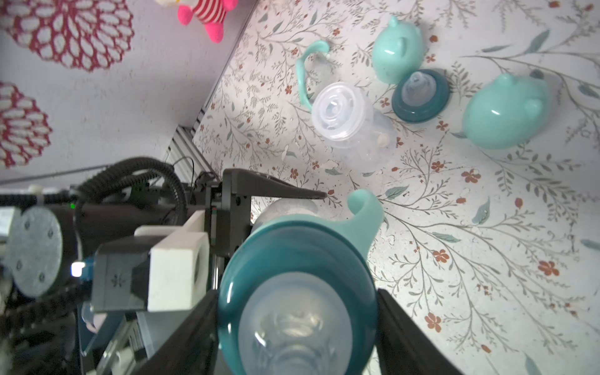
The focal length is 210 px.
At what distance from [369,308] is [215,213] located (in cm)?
13.5

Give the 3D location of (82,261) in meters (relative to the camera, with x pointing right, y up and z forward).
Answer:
(-0.136, -0.046, 0.132)

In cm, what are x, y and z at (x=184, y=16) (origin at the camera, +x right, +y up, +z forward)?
(-24.1, 33.2, 44.6)

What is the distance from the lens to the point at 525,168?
0.739 feet

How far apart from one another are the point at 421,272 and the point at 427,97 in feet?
0.671

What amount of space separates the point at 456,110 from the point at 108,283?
0.362 meters

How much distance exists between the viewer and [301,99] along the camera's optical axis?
354 millimetres

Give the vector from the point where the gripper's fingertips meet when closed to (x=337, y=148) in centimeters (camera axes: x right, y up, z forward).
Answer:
(4.3, 8.7, 13.2)

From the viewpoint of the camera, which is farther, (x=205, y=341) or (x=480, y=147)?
(x=480, y=147)

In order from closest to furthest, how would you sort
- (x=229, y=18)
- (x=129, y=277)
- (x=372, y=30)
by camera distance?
1. (x=129, y=277)
2. (x=372, y=30)
3. (x=229, y=18)

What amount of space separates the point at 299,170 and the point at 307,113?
0.329 feet

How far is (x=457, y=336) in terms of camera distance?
0.238 meters

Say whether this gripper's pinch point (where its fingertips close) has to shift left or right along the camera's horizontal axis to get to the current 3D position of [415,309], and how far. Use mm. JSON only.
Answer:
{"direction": "right", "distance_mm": 147}

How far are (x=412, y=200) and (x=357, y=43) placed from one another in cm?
25.8

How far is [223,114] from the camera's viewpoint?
0.531m

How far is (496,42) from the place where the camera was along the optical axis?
252mm

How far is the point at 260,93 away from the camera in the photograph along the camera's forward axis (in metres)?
0.467

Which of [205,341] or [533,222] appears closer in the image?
[205,341]

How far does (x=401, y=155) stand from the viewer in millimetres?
294

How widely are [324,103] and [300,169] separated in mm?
186

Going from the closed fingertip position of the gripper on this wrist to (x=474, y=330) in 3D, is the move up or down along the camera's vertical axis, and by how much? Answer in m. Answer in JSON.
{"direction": "down", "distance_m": 0.100}

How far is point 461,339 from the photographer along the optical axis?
0.236m

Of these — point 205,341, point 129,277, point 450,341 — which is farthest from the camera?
point 450,341

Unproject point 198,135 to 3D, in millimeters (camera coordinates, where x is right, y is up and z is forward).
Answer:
(-277, 126, 585)

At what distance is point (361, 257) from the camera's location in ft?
0.288

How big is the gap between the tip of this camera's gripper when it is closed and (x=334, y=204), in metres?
0.251

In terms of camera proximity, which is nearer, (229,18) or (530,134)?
(530,134)
